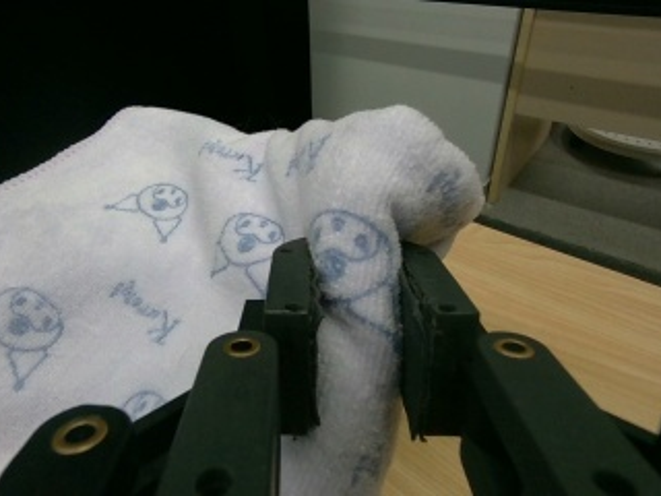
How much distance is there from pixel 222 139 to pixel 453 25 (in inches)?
50.34

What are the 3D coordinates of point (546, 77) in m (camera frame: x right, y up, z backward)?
(0.584, 0.462, -1.237)

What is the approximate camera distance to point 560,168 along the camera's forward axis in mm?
1662

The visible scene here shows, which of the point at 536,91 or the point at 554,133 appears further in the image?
the point at 554,133

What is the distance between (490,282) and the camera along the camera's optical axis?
0.42 metres

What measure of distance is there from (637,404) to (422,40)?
121.1cm

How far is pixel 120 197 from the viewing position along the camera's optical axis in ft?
0.49

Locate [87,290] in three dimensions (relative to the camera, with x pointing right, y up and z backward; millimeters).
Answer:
(-65, -11, -117)

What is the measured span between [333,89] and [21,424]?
152.8 centimetres

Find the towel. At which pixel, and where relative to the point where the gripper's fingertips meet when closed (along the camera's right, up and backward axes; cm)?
[133, 269], offset (-6.0, 0.0, -1.2)

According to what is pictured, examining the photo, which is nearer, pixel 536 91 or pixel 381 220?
pixel 381 220

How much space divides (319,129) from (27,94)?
98.3cm

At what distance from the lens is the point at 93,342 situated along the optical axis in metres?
0.11

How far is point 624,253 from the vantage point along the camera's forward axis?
1.30 m

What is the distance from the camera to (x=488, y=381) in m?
0.07

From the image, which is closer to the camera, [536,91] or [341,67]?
[536,91]

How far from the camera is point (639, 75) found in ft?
3.69

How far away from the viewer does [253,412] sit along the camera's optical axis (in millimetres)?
56
